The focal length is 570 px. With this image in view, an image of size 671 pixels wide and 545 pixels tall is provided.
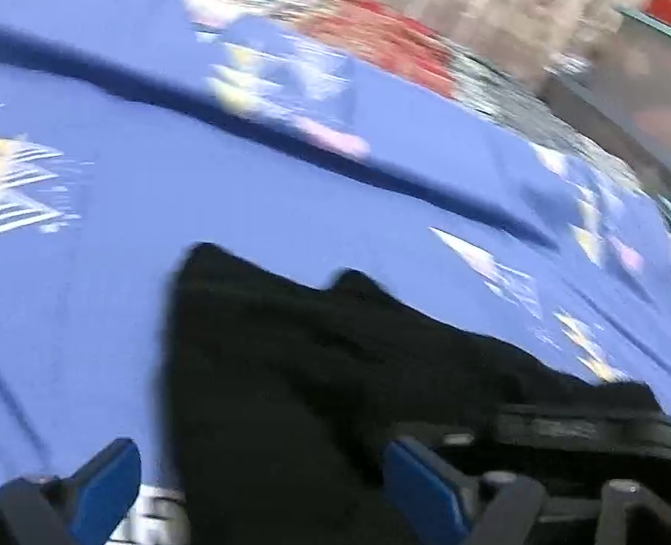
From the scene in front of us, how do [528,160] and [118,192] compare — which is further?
[528,160]

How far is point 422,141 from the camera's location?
0.675 m

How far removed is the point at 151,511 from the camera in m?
0.208

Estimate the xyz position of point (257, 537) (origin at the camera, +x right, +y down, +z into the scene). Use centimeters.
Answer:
(-2.9, 10.5, 20.7)

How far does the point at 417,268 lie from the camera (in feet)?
1.703

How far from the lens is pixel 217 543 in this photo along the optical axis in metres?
0.202

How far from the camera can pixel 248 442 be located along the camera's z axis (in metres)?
0.246

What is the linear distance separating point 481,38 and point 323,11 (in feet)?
2.785

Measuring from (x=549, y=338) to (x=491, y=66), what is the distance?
2.360ft

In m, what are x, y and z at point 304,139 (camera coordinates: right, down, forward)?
(-0.031, -0.139, 0.587)

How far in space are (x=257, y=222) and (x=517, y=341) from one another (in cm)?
25.7

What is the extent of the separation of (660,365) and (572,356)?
23.0 centimetres

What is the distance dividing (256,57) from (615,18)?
125.5cm

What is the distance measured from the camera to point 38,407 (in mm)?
219

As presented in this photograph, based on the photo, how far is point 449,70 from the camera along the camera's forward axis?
2.948 feet

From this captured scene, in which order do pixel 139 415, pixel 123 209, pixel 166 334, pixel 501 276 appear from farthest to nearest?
pixel 501 276 → pixel 123 209 → pixel 166 334 → pixel 139 415

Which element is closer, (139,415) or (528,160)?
(139,415)

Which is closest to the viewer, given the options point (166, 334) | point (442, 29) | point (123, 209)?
point (166, 334)

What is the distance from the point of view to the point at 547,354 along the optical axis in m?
0.513

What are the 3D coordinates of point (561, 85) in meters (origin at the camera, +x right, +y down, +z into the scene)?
(0.628, -0.520, 1.428)

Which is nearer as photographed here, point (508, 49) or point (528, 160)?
point (528, 160)

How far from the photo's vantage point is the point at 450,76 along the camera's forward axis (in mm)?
836

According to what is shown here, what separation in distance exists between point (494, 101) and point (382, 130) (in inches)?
13.01
